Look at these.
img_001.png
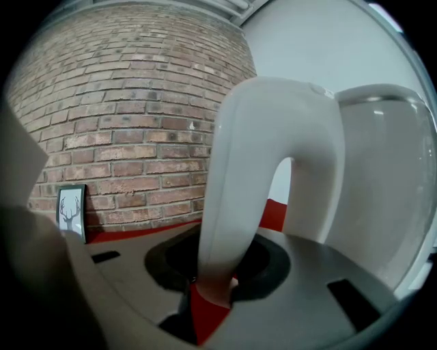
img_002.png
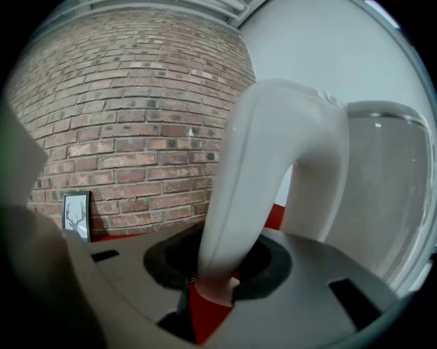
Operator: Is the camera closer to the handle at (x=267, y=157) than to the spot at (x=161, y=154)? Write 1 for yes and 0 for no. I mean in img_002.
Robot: 1
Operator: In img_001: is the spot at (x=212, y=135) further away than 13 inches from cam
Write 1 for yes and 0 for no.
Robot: 1
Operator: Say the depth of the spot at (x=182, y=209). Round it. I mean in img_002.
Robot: Roughly 16 inches.
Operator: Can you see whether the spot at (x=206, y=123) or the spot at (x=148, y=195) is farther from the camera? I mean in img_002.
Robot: The spot at (x=206, y=123).
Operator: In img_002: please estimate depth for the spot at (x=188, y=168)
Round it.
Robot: Roughly 17 inches.
